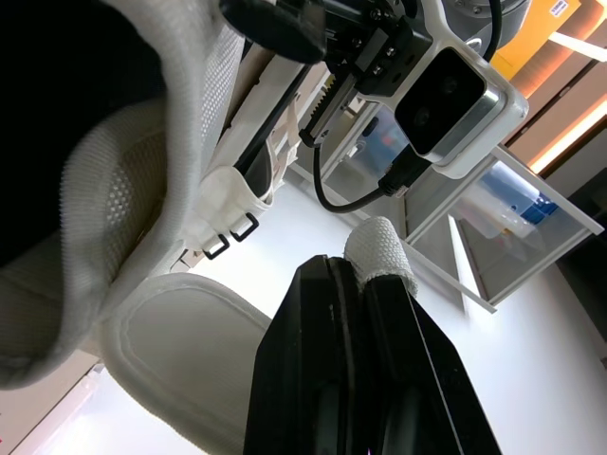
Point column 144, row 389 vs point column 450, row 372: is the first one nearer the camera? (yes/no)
no
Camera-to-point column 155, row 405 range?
87 mm
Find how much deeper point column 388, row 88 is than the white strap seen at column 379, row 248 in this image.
89 mm
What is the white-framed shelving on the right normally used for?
Storing things
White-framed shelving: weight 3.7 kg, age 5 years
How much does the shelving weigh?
The shelving weighs 3.7 kg.
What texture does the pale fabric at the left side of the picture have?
It has a mesh texture with many tiny holes.
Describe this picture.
Black gripper fingers hold the end of a piece of white fabric beside a larger white fabric item, with robot equipment and shelving in the background.
